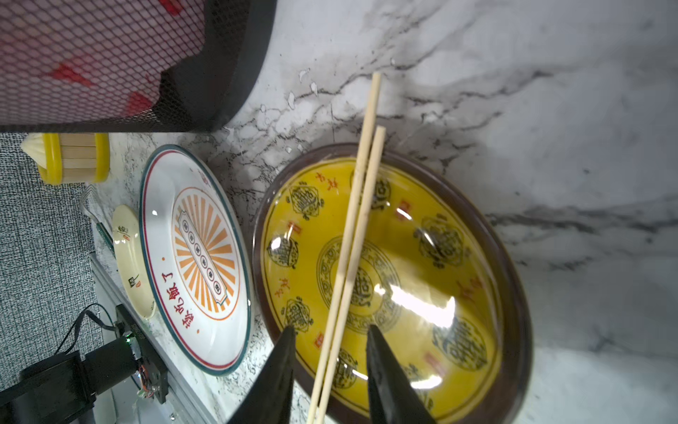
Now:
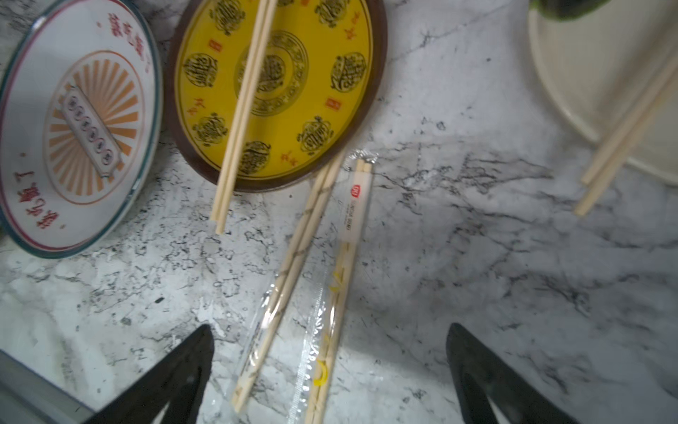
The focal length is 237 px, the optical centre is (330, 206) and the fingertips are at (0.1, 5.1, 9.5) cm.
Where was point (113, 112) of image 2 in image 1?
[215, 250]
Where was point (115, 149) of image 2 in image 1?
[221, 284]
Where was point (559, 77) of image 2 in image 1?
out of view
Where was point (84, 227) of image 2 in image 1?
[215, 341]
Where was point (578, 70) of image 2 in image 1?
out of view
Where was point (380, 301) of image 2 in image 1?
out of view
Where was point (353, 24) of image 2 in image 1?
[471, 286]
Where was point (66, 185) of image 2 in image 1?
[194, 293]
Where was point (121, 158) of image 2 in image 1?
[227, 295]
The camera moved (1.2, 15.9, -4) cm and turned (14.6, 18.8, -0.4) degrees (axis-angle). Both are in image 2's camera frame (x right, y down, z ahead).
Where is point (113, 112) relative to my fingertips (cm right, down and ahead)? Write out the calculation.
Same point in image 1: (215, 250)
Lens distortion: small
Without the rotation = (215, 250) rotated by (-14.6, -18.8, 0.4) degrees = (74, 340)
Shift in y = 340 - 112 = 228 px
Pixels from centre = 340 - 206 = 134 px
Depth = (focal length · move down - pixels from centre · move ahead) / shift = (237 · 15.9 - 134 · (-4)) / 228 = (3768.3 - (-536)) / 228 = 4304.3 / 228 = 18.9 cm
Right of the camera ≈ -17.4 cm
Down from the camera ≈ -7.0 cm
Offset = (right, down, depth) - fingertips = (-17.4, -7.0, 18.9) - (0.1, 5.1, 9.5) = (-17.5, -12.1, 9.4) cm
Between the fingers? no
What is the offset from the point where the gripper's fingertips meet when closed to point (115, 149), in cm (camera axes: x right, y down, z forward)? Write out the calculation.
Same point in image 1: (221, 284)
Lens distortion: small
Without the rotation = (221, 284) rotated by (-14.6, -18.8, 0.4) degrees = (73, 393)
Shift in y = 393 - 149 = 244 px
Pixels from centre = 393 - 206 = 187 px
Depth = (focal length · move down - pixels from centre · move ahead) / shift = (237 · 15.9 - 187 · (-4)) / 244 = (3768.3 - (-748)) / 244 = 4516.3 / 244 = 18.5 cm
Right of the camera ≈ -16.8 cm
Down from the camera ≈ -4.1 cm
Offset = (right, down, depth) - fingertips = (-16.8, -4.1, 18.5) - (0.1, 5.1, 9.5) = (-16.9, -9.2, 9.0) cm
Between the fingers? no
